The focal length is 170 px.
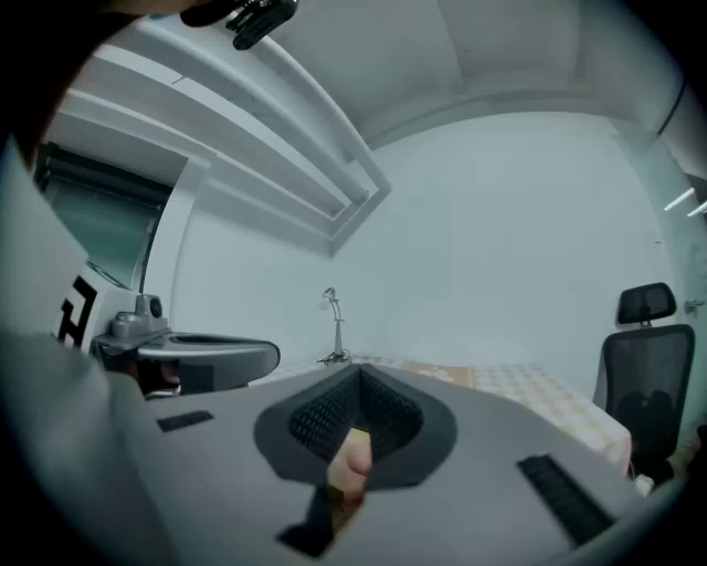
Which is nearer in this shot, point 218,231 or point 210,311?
point 210,311

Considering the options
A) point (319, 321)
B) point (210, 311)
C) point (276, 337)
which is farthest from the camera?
point (319, 321)

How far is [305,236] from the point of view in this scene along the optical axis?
1105 mm

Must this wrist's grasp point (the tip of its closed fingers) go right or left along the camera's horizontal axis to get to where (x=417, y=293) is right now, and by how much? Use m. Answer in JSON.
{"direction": "right", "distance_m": 0.323}

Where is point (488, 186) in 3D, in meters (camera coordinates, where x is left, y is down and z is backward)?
(-0.742, -0.550, -0.735)

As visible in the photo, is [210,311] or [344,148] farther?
[344,148]

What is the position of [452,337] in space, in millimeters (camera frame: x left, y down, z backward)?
(-466, 282, -751)

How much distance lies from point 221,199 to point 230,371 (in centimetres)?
97.5

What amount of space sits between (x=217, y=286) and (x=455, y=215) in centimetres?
128.1

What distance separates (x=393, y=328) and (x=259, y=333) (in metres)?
0.733

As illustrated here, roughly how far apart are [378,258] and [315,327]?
615 mm

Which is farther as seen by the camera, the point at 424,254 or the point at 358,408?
the point at 424,254

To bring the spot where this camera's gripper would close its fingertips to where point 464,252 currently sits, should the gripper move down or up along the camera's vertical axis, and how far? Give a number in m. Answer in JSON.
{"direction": "up", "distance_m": 0.206}

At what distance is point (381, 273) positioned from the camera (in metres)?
1.022

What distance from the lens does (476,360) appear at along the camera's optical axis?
0.666 metres

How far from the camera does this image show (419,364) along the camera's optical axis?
2.602ft

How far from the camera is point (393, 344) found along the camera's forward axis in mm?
908

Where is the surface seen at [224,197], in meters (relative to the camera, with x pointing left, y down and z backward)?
(0.705, -0.442, -0.673)

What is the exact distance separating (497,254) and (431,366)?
65.4 cm

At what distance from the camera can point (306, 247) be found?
1100mm

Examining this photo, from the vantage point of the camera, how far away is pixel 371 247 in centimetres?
109.2

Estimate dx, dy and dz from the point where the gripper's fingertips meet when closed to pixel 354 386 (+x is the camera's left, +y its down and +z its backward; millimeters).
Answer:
(-4, 10, 16)

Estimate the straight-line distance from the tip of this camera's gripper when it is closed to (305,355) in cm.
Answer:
99.8

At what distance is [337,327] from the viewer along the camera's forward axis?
0.888 meters

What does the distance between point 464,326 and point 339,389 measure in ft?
2.807

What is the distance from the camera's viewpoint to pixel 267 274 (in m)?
0.851

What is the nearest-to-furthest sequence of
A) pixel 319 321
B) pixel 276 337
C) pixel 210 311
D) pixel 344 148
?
pixel 210 311 → pixel 276 337 → pixel 319 321 → pixel 344 148
